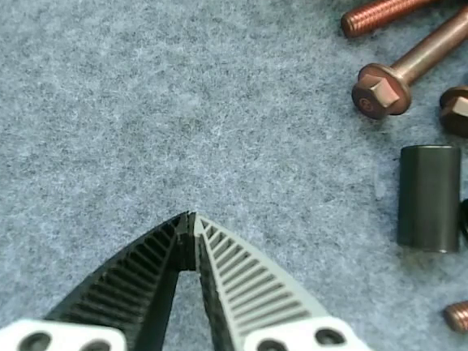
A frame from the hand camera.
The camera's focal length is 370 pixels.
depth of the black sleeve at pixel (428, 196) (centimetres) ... 11.7
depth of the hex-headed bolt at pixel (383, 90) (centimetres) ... 12.0
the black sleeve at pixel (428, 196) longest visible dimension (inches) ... 1.3
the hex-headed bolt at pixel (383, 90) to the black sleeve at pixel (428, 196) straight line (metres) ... 0.037
